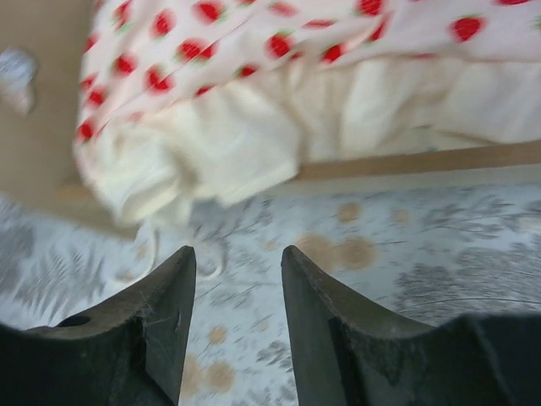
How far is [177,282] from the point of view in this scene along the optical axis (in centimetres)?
10.1

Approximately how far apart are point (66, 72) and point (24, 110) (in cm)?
5.0

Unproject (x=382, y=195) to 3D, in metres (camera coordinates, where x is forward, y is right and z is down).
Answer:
(0.344, 0.101, -0.006)

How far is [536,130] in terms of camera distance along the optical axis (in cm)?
20.7

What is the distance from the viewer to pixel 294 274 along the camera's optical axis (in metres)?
0.113

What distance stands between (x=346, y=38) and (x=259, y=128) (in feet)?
0.259

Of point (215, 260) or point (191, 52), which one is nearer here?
point (191, 52)

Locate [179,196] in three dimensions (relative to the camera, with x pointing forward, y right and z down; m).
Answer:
(0.255, -0.065, -0.004)

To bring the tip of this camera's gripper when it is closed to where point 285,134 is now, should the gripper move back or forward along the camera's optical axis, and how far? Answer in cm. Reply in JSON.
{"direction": "forward", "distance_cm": 8.4}

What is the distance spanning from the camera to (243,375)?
0.334 metres

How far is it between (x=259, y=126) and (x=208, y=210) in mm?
186

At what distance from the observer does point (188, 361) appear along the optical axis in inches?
13.98

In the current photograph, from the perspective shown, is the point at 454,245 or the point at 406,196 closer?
the point at 454,245

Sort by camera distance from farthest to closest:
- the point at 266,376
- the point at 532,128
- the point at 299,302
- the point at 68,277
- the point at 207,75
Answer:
the point at 68,277 → the point at 266,376 → the point at 207,75 → the point at 532,128 → the point at 299,302

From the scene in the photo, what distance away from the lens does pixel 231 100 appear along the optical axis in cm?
24.4

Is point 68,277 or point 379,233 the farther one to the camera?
point 68,277

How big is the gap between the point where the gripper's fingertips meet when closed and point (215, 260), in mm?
239

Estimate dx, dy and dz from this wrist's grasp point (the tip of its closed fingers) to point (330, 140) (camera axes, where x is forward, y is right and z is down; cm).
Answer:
(9.5, 5.2, -6.1)

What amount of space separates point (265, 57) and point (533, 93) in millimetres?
152

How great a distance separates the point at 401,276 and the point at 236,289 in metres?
0.154

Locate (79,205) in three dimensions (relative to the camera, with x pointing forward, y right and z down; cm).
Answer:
(31.7, -17.3, 0.3)

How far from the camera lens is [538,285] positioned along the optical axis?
0.939 ft

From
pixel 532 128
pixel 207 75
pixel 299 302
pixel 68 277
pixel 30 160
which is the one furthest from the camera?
pixel 68 277

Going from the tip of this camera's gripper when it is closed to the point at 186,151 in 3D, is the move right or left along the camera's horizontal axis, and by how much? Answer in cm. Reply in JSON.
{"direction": "left", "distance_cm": 4.5}

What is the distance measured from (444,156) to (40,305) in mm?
478

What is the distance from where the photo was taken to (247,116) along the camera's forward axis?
23.8cm

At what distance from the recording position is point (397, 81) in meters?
0.227
